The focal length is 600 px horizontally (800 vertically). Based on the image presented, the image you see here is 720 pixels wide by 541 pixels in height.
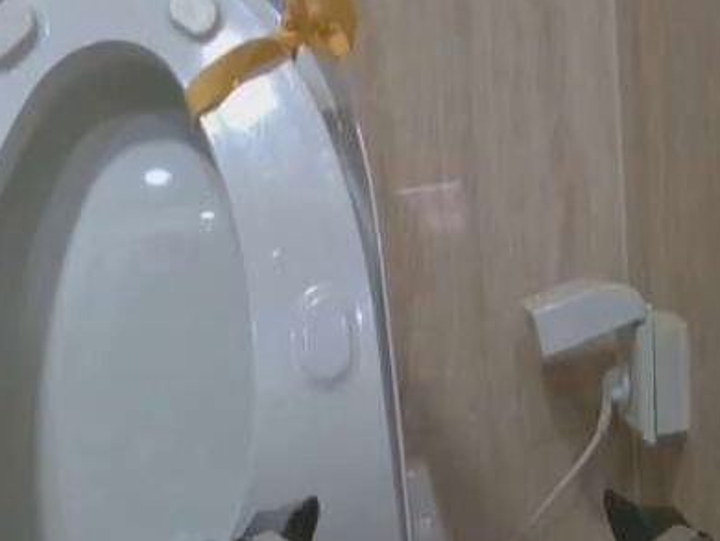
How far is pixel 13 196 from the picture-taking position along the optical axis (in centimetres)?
45.2

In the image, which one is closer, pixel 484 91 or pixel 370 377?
pixel 370 377

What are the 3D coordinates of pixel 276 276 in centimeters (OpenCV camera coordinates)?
(-5.1, 0.3, 38.6)

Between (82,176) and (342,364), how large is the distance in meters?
0.25

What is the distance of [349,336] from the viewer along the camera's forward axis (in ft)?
1.19

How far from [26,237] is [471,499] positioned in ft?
1.54

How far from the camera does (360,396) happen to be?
341 millimetres

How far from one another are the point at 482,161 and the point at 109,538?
0.47 m

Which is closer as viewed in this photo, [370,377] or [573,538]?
[370,377]

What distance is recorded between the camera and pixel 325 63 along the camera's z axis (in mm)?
430

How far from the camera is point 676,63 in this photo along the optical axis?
0.59 meters

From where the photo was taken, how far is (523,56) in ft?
2.27

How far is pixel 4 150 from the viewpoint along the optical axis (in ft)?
1.47

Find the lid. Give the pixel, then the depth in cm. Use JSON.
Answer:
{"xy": [104, 342], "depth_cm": 46.2}

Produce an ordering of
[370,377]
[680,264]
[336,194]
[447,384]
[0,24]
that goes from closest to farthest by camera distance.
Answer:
[370,377], [336,194], [0,24], [680,264], [447,384]

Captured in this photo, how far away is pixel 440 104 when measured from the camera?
27.49 inches

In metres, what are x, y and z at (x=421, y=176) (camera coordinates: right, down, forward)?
(0.074, -0.081, 0.695)

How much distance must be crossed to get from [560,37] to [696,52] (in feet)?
0.57
